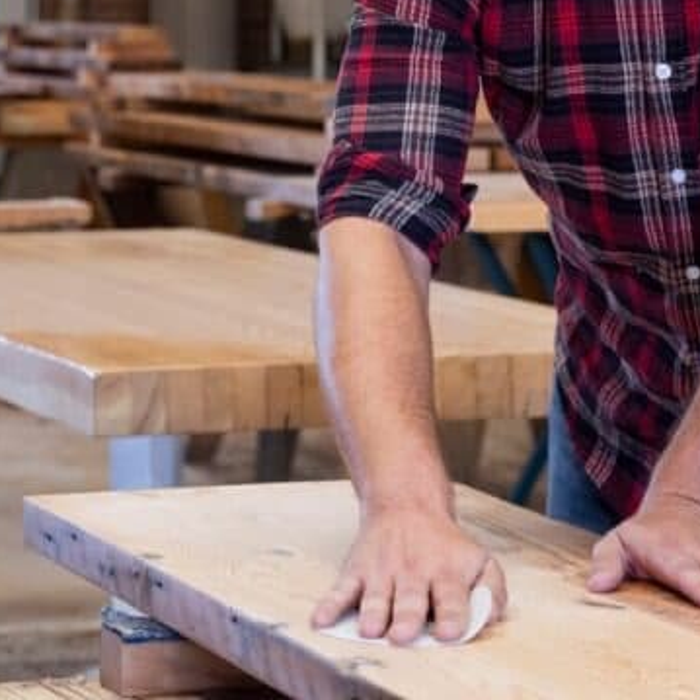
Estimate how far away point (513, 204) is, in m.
7.051
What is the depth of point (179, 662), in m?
2.970
